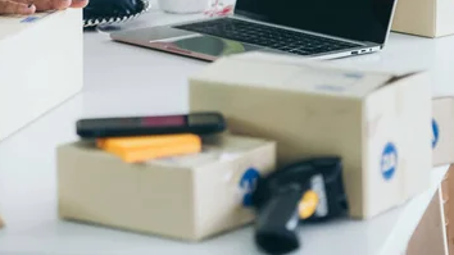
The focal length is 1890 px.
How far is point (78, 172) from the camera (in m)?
1.847
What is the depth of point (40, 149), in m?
2.039
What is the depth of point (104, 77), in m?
2.294
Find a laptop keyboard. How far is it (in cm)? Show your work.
Position in the image: (267, 36)
Edges: (177, 26), (357, 46)
Apparent span = √((357 − 177)² + (46 − 26)²) = 181 px
Physical span ≈ 23.4 cm
Distance = focal length × physical span / apparent span = 1890 × 23.4 / 181 = 244.3 cm
